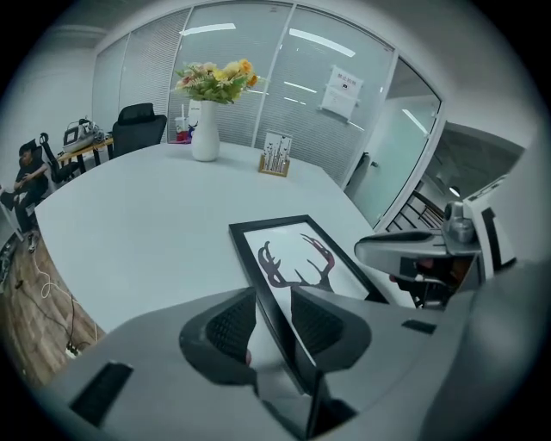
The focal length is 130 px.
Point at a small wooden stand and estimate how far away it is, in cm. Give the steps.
Position in the image: (276, 157)
Edges: (263, 151), (289, 156)
Size in the image = sqrt((289 - 263)^2 + (156 - 151)^2) = 26 px
Actual size: about 9.0 cm
Depth = focal length * actual size / size in the image = 130 * 9.0 / 26 = 45.0 cm
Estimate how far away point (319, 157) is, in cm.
128.7
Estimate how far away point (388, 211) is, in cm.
153.8
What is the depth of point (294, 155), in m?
1.30
